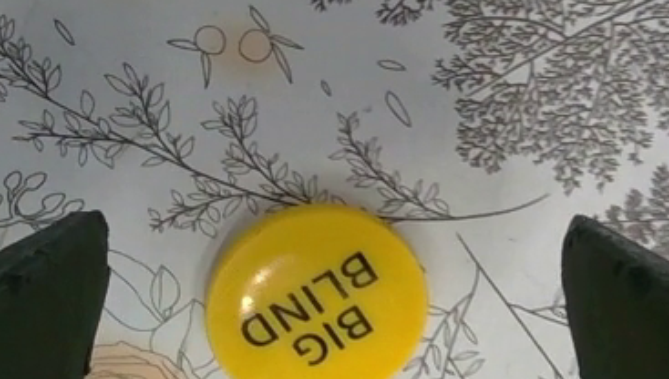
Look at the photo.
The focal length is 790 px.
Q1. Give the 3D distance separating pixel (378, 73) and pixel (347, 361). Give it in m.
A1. 0.067

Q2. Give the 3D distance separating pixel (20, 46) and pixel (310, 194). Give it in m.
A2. 0.066

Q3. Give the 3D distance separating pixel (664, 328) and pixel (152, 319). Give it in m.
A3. 0.113

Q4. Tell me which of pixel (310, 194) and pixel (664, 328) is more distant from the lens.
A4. pixel (310, 194)

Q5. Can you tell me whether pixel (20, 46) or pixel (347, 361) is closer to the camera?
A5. pixel (20, 46)

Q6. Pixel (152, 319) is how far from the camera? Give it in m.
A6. 0.178

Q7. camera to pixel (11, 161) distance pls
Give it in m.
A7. 0.159

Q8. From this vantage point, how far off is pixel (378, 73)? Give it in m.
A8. 0.163

